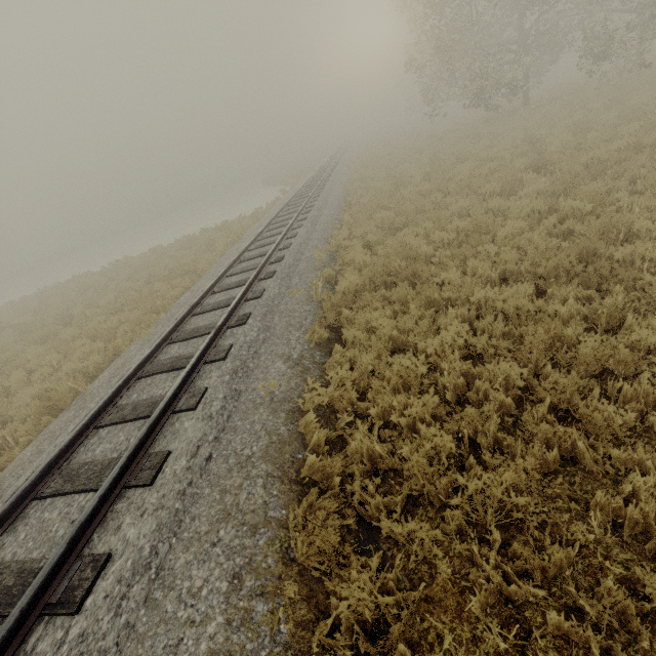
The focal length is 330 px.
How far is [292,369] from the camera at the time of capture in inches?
212

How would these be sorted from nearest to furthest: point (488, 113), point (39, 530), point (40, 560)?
point (40, 560), point (39, 530), point (488, 113)

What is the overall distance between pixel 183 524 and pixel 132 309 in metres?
11.2

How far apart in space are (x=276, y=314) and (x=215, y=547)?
481 cm

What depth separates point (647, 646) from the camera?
7.13 ft

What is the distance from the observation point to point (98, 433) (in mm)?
5355

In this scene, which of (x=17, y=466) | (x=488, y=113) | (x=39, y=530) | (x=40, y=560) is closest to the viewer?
(x=40, y=560)

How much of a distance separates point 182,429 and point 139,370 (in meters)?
2.66

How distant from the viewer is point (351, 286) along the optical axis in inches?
283

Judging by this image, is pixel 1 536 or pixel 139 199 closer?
pixel 1 536

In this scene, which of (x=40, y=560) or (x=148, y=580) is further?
(x=40, y=560)

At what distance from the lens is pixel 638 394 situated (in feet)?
11.2

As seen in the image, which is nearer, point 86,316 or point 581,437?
point 581,437

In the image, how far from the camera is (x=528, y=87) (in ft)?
70.7

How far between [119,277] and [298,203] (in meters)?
11.0

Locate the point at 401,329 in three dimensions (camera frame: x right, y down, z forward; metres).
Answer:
(1.27, 0.03, 5.67)

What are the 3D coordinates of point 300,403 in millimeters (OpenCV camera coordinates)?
(-372, 1031, 4488)

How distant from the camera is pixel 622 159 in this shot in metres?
8.77

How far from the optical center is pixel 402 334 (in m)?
5.62
